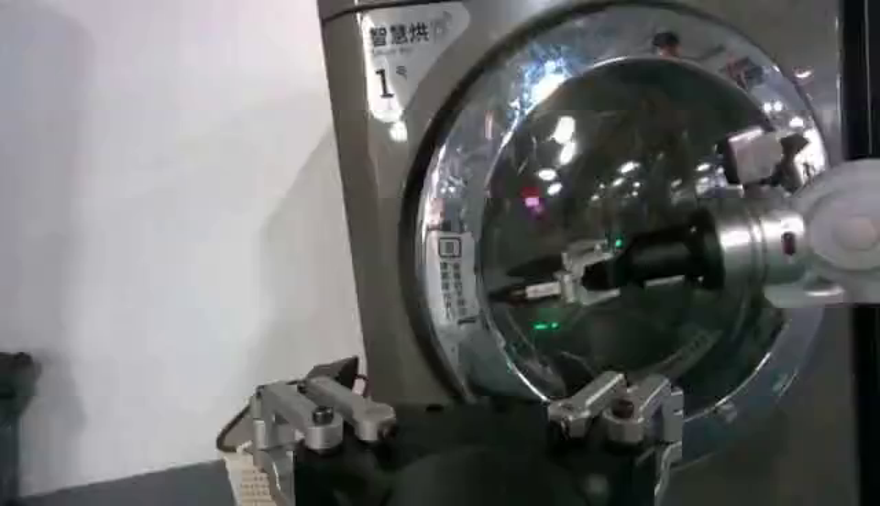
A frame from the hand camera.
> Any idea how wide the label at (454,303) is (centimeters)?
5.5cm
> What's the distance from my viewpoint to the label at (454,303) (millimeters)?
520mm
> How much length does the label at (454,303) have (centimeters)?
10.5cm
